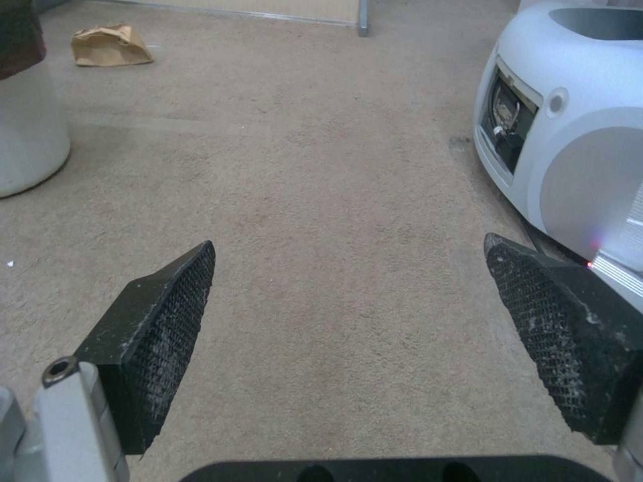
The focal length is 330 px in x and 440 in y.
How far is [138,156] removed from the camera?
0.59 m

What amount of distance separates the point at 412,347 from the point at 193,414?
243 millimetres

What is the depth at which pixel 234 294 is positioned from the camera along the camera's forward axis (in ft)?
1.36

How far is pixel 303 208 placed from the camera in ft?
1.73

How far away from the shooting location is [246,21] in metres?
1.31

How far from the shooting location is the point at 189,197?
1.733 feet

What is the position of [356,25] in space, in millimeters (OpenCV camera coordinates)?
(144, -682, 1362)

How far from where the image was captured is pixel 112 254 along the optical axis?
444 mm

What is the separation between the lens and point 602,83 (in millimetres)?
328

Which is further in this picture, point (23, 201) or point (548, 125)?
point (23, 201)

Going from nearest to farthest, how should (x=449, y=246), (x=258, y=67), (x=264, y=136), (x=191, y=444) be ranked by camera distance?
1. (x=191, y=444)
2. (x=449, y=246)
3. (x=264, y=136)
4. (x=258, y=67)

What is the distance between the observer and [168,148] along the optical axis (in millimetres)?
617

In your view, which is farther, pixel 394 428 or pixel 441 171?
pixel 441 171

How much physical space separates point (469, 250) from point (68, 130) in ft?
2.51

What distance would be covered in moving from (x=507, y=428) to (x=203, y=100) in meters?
0.76

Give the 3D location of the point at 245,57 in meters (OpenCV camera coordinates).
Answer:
(-0.239, -0.433, 1.012)

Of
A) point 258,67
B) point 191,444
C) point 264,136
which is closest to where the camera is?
point 191,444

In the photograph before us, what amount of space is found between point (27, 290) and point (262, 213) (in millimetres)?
304

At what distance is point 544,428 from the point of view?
1.094ft

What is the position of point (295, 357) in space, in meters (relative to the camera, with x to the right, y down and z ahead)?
(-0.030, 0.096, 0.365)

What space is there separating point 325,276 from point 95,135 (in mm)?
525

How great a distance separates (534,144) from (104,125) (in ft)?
2.48

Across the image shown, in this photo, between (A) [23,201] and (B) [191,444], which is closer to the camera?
(B) [191,444]
